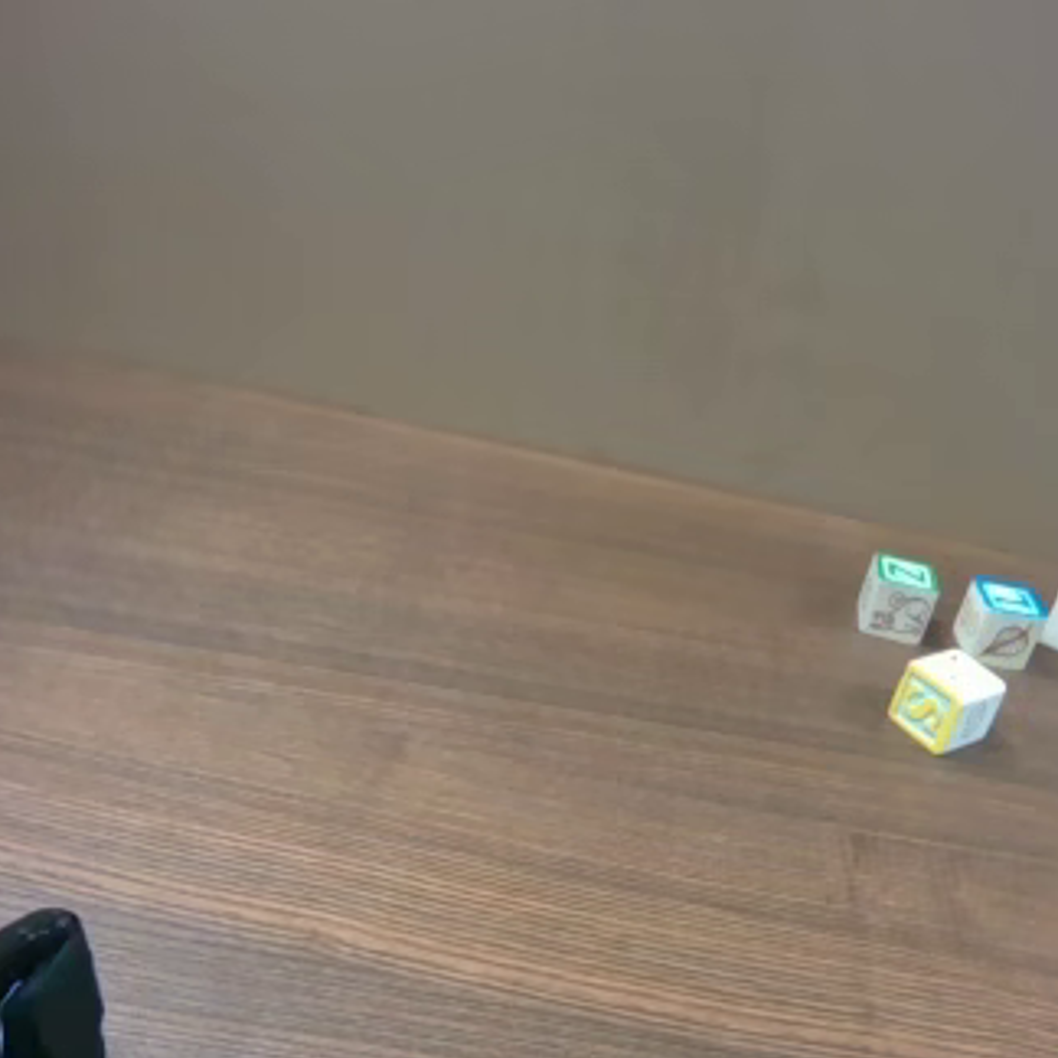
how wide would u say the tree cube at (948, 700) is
4.0 cm
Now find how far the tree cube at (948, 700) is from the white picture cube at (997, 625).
8.7 cm
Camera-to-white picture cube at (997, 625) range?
49.6 cm
